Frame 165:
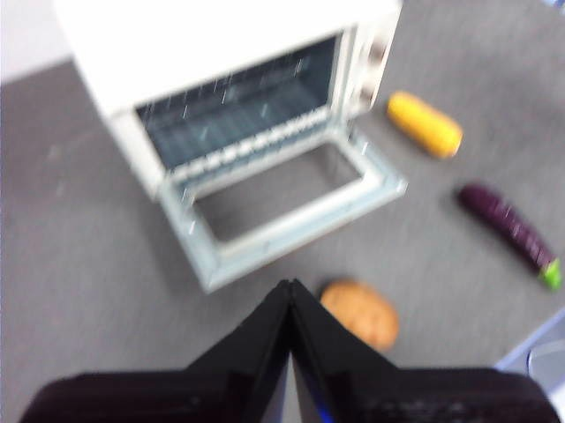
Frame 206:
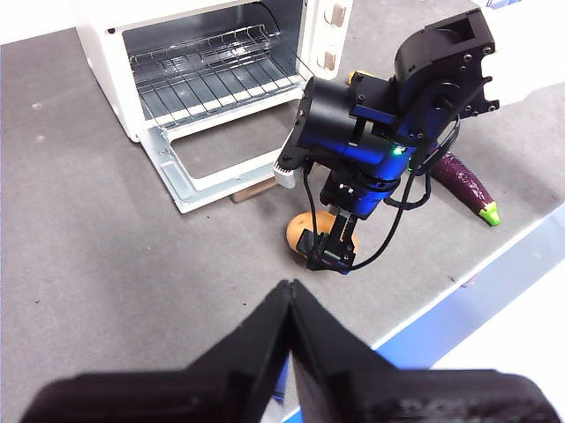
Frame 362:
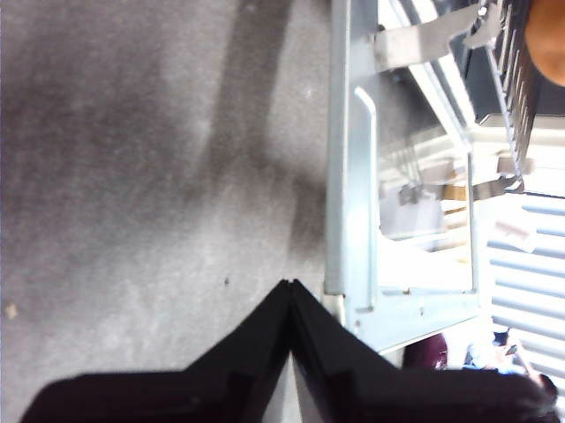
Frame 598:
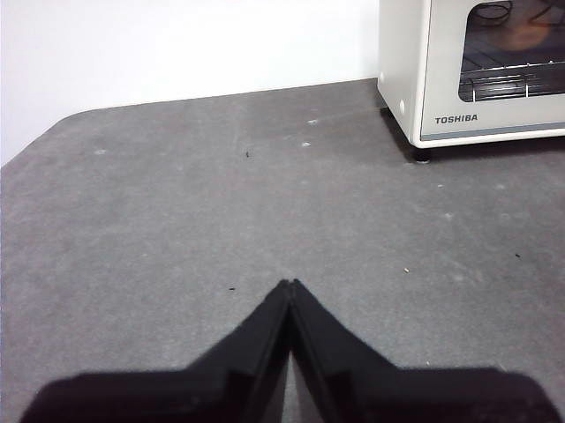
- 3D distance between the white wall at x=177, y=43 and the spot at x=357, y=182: 459 mm
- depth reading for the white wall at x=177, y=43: 694 mm
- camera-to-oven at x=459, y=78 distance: 380 mm
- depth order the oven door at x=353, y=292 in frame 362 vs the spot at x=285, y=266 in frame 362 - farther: the spot at x=285, y=266 in frame 362
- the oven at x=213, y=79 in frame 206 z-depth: 661 mm
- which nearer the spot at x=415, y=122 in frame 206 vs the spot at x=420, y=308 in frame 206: the spot at x=415, y=122 in frame 206
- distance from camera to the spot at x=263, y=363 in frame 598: 81 mm
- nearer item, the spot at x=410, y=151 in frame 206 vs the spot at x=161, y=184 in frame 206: the spot at x=410, y=151 in frame 206
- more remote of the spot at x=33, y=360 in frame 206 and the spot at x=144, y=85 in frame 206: the spot at x=144, y=85 in frame 206
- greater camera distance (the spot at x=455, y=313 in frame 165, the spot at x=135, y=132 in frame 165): the spot at x=455, y=313 in frame 165
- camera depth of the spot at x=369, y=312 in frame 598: 276 mm
